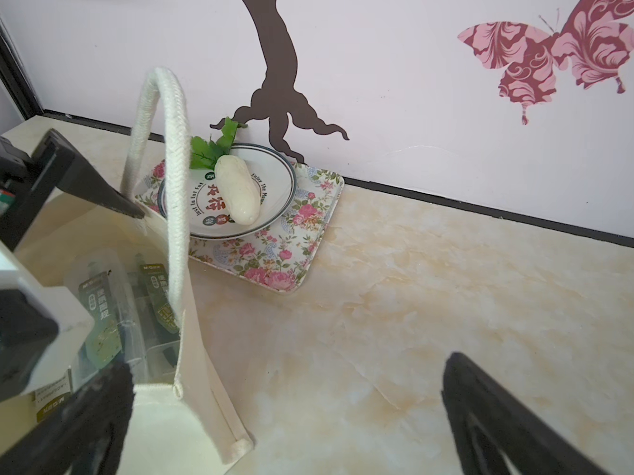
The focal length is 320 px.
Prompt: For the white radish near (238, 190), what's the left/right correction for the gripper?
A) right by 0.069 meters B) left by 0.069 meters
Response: B) left by 0.069 meters

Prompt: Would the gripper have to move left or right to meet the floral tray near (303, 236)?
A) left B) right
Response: B) right

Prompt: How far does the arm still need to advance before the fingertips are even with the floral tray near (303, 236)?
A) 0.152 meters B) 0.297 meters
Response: B) 0.297 meters

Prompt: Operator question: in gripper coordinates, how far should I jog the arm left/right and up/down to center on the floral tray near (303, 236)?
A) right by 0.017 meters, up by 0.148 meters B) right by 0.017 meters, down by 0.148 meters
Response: B) right by 0.017 meters, down by 0.148 meters

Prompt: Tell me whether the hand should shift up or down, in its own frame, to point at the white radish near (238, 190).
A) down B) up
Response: A) down

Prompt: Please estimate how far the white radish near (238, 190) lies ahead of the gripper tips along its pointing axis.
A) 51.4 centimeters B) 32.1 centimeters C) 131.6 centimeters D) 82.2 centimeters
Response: B) 32.1 centimeters

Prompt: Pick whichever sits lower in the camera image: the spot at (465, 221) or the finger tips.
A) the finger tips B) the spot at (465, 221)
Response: A) the finger tips

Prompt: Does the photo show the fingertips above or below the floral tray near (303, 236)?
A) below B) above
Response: A) below

